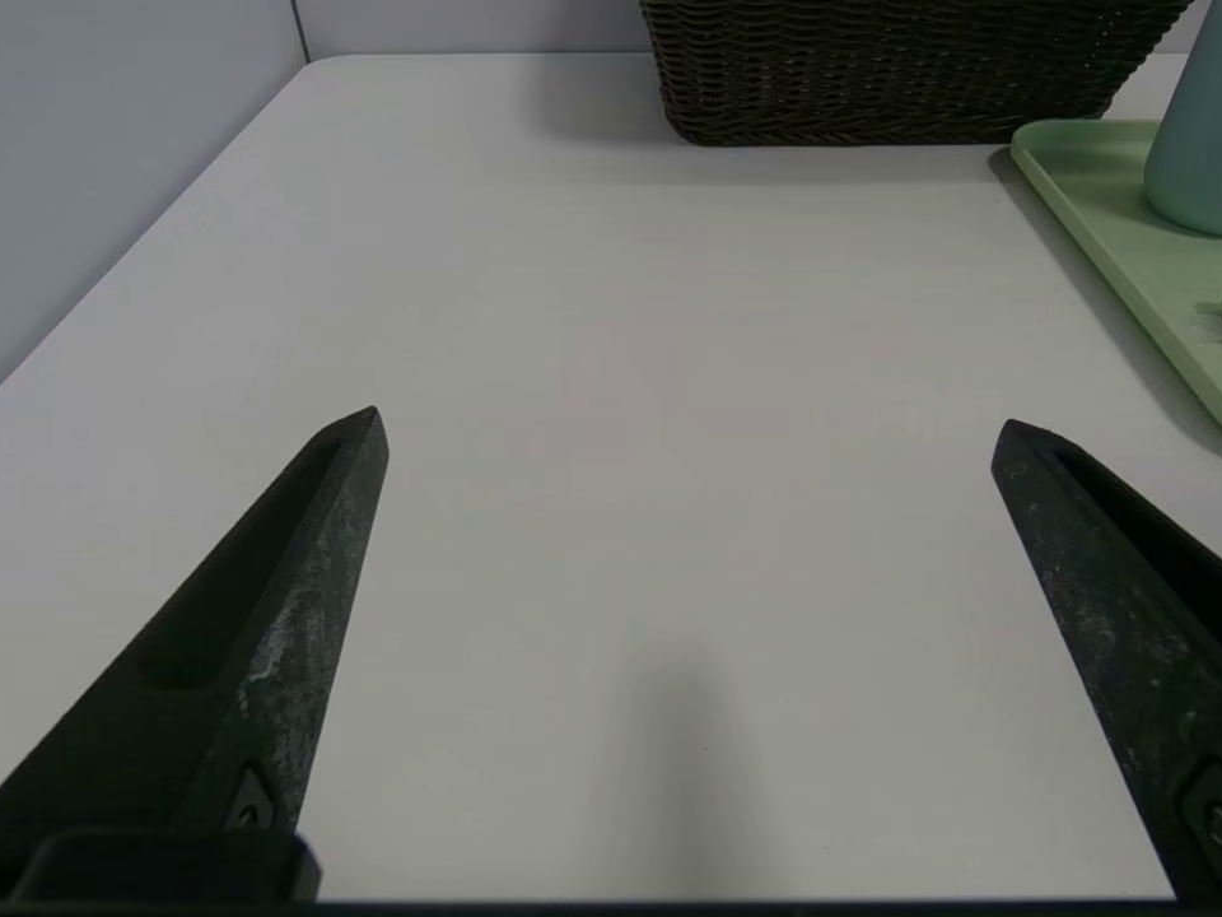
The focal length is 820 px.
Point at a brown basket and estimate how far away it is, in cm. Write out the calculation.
Pixel: (787, 71)
Opposite edges: (660, 72), (1132, 72)
Apparent span = 1132 − 660 = 472 px
Actual span ≈ 23.7 cm
Depth = focal length × actual span ÷ apparent span = 820 × 23.7 ÷ 472 = 41.2 cm
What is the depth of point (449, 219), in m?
0.391
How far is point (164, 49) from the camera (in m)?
0.408
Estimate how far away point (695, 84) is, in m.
0.413
